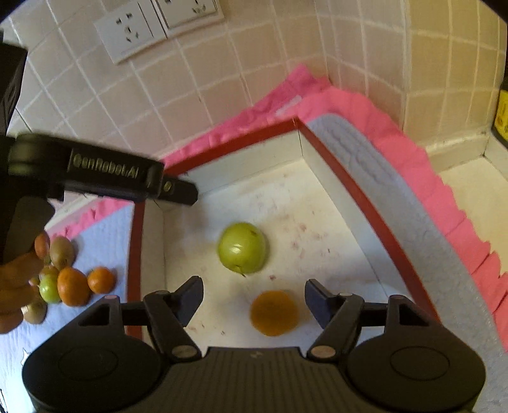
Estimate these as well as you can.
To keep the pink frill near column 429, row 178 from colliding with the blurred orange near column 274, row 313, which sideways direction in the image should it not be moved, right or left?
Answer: Left.
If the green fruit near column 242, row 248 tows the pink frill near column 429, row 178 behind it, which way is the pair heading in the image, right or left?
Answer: Left.
